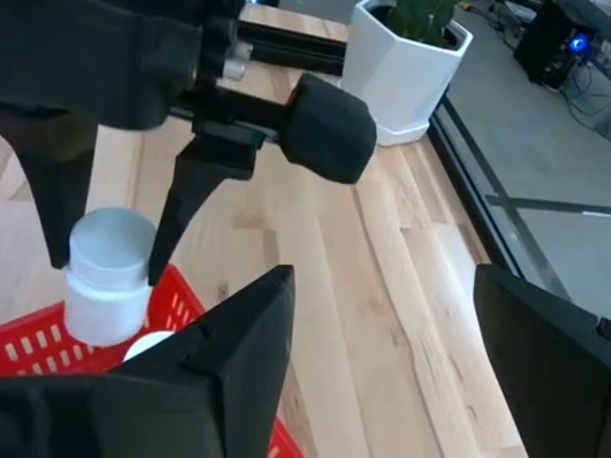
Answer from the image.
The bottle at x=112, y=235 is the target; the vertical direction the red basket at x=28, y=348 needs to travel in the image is up.
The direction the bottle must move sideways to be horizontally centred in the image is right.
